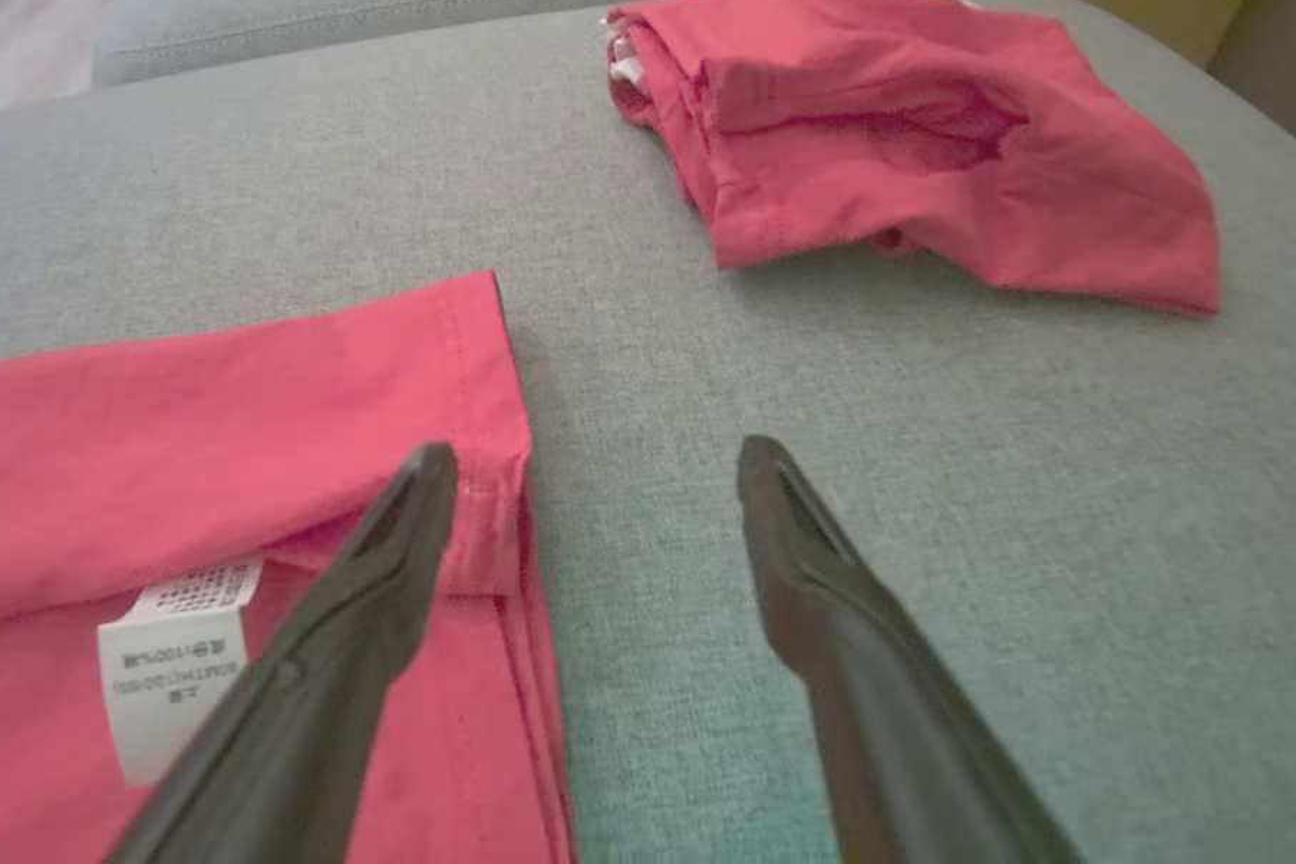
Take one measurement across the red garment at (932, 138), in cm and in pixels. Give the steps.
Real span ≈ 17.9 cm
Edge pixels: (621, 109), (1193, 164)
Span in the image = √((1193 − 621)² + (164 − 109)²) = 575 px
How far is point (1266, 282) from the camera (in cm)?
20.8
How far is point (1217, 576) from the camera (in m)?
0.153
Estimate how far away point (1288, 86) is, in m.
0.501
